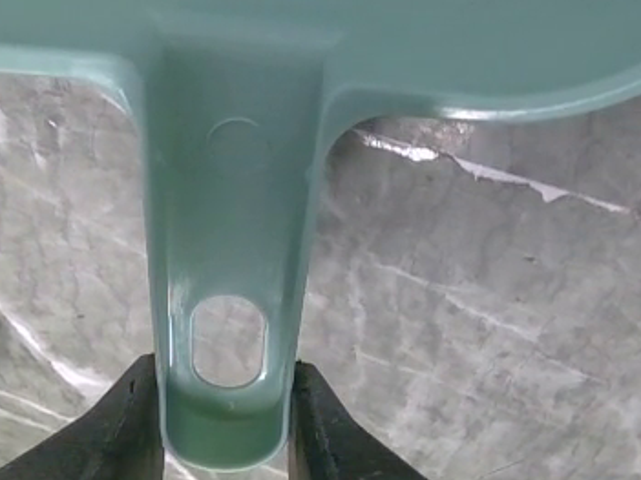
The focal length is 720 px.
<question>Which has the larger depth value, point <112, 208> or point <223, 219>? Return JSON.</question>
<answer>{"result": "point <112, 208>"}</answer>
<question>distance from camera to point <355, 431>, in millimetres? Return JSON.</question>
<answer>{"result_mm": 103}</answer>
<question>Who's closer to the camera, point <31, 464> or point <486, 272>? Return JSON.</question>
<answer>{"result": "point <31, 464>"}</answer>
<question>From this vantage point, how far off is point <450, 159>, in millimetres? Return JSON.</question>
<answer>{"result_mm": 145}</answer>
<question>Give the 3D distance separating point <486, 272> and point <609, 112>. Report lengths in millimetres. Return JSON.</question>
<answer>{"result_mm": 46}</answer>
<question>distance from camera to point <609, 112>, in millimetres? Return JSON.</question>
<answer>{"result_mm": 135}</answer>
<question>Point <112, 208> is how far from point <223, 219>, in millimetres? Return JSON.</question>
<answer>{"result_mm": 58}</answer>
<question>Measure the straight-line distance from point <355, 431> to point <31, 464>. Report lengths in millimetres. Return JSON.</question>
<answer>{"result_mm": 45}</answer>
